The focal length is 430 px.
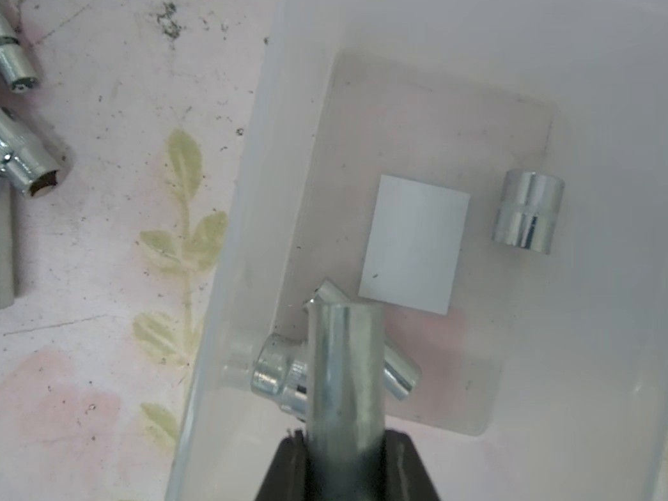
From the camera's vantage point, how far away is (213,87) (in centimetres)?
16.4

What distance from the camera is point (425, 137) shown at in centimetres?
16.4

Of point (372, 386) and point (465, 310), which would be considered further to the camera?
point (465, 310)

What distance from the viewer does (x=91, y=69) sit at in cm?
16.3

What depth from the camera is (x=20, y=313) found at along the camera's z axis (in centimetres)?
17.3

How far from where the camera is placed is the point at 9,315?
17.3 cm

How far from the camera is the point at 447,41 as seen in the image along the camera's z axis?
0.528ft

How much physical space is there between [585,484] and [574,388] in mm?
36

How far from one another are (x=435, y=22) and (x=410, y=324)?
0.361 ft

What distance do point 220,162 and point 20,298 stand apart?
93mm

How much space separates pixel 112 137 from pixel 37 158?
0.03 meters

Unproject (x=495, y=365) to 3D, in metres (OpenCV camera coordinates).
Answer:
(0.064, 0.041, 0.172)

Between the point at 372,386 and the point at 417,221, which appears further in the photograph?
the point at 417,221

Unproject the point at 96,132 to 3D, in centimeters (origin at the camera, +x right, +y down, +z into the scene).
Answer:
(-9.3, -4.3, 16.6)

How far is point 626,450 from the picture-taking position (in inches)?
6.94

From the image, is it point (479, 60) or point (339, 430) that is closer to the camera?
point (339, 430)

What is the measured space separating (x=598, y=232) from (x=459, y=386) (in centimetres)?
7.8

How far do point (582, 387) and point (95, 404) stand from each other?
192mm

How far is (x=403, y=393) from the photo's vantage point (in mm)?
168

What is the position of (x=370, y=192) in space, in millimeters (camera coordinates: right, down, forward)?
(14, -22, 166)

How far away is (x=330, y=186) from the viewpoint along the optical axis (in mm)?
167
